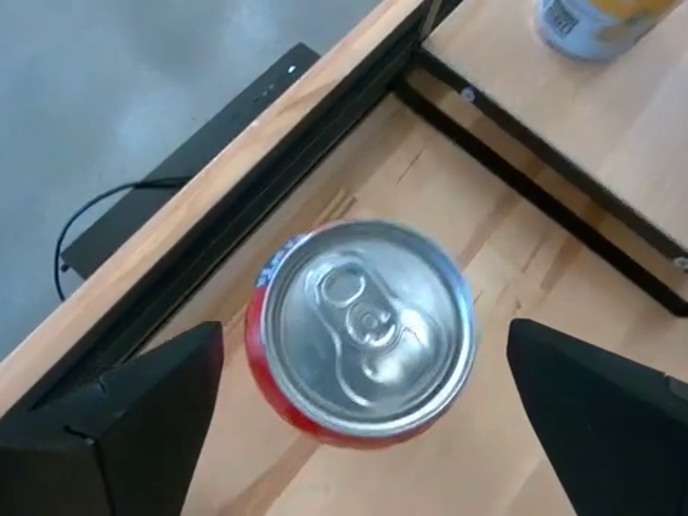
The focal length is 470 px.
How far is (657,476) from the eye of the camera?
0.220ft

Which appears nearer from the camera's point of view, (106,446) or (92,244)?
(106,446)

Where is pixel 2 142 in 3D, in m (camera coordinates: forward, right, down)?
(1.098, -0.837, -0.282)

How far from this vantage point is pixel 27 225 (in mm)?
1056

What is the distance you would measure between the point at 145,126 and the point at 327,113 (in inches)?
41.75

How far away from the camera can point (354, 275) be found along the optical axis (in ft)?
0.384

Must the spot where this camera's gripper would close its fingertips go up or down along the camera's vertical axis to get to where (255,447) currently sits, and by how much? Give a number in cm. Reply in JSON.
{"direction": "down", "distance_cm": 6.9}

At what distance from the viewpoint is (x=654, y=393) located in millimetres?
70

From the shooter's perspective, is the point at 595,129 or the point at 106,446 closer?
the point at 106,446

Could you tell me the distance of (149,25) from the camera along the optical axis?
121.6 centimetres

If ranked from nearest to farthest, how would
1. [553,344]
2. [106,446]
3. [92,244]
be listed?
[106,446]
[553,344]
[92,244]

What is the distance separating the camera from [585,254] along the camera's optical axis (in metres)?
0.259

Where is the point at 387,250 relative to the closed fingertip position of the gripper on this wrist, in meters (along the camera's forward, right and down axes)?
(0.009, 0.005, -0.022)

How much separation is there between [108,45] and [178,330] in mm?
1252

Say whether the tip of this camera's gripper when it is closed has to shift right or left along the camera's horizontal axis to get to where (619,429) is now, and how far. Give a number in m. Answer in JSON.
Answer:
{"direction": "right", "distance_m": 0.037}

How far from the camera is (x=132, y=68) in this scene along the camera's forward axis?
118.0 cm

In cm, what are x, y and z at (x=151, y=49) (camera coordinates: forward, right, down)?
(119.8, -50.7, -54.7)

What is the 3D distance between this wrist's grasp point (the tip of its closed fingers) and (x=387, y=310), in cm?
1.0

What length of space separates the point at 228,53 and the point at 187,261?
3.777ft

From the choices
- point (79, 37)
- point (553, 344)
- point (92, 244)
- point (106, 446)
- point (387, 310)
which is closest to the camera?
point (106, 446)

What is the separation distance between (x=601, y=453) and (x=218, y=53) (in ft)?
4.350

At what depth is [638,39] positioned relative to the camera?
22.5cm

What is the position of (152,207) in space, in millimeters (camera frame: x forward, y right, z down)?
(598, -251, -66)

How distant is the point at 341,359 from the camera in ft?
0.373

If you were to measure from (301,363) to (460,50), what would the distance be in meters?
0.183

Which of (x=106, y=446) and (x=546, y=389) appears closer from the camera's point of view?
(x=106, y=446)

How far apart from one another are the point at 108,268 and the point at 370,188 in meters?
0.139
